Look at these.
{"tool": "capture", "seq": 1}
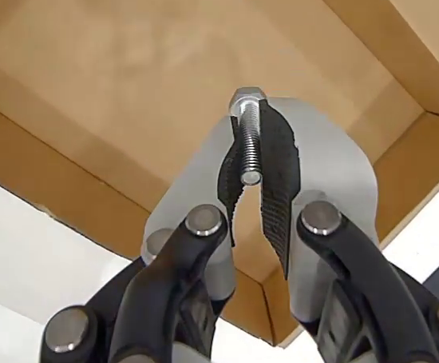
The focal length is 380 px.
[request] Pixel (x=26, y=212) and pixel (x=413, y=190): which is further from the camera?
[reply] Pixel (x=26, y=212).
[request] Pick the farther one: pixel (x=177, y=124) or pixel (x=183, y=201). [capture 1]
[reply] Pixel (x=177, y=124).
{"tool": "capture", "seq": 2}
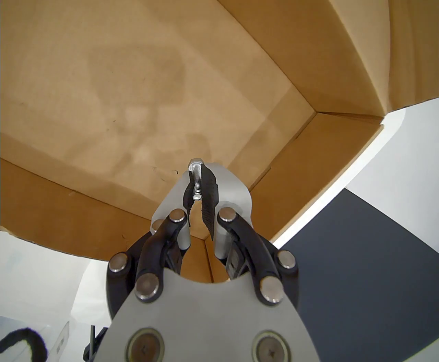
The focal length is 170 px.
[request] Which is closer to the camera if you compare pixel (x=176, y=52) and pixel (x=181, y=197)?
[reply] Pixel (x=181, y=197).
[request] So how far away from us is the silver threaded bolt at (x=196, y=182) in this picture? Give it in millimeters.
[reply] 127 millimeters.
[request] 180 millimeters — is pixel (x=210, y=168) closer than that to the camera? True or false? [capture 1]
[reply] True.
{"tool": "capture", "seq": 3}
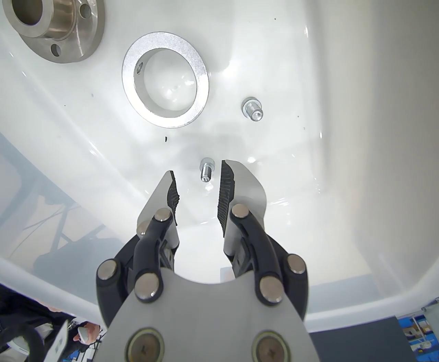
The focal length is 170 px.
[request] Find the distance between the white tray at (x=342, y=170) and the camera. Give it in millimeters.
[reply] 140 millimeters.
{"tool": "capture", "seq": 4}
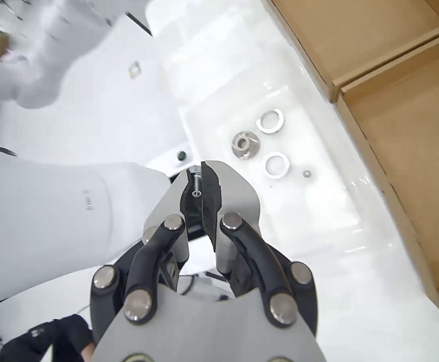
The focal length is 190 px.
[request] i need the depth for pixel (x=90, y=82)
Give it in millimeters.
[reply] 1914 millimeters.
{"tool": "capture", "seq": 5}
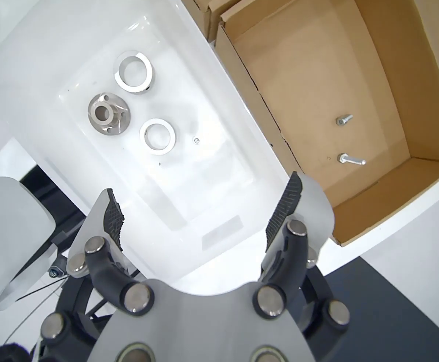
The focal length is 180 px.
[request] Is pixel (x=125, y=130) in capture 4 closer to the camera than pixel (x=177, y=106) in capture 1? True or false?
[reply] False.
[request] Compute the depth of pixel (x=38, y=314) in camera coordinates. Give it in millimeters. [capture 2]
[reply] 249 millimeters.
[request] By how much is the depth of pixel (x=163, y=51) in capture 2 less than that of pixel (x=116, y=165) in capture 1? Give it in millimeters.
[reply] 169 millimeters.
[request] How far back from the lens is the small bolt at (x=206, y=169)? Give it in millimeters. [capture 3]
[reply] 133 millimeters.
